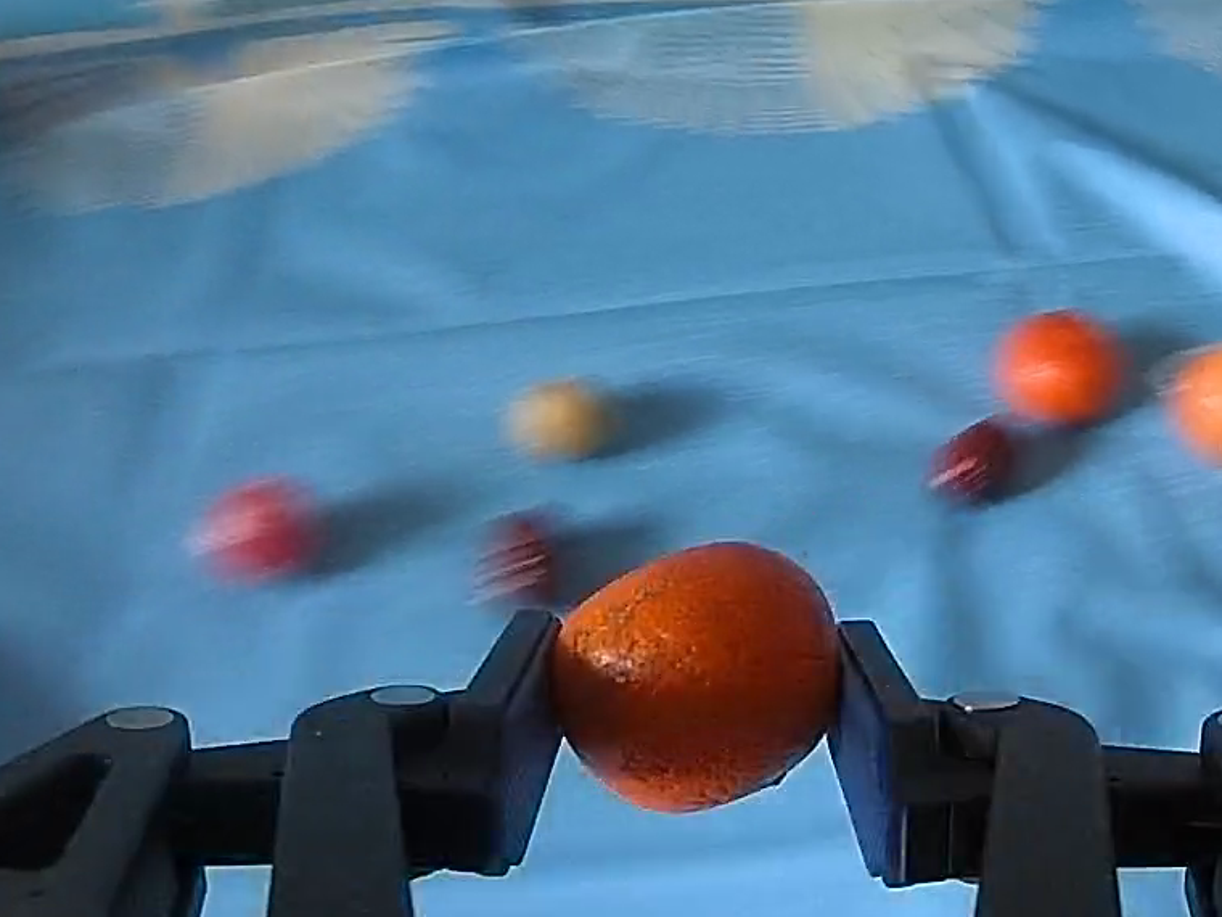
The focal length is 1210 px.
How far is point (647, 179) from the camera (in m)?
0.49
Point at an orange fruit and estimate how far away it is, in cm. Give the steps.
Position in the image: (695, 676)
Edges: (653, 562), (745, 794)
Size in the image = √((745 − 653)² + (794 − 562)²) = 250 px
True size ≈ 2.7 cm
Distance = focal length × true size ÷ size in the image = 1210 × 2.7 ÷ 250 = 13.1 cm
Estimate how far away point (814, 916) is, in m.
0.25
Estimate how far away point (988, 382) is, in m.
0.38
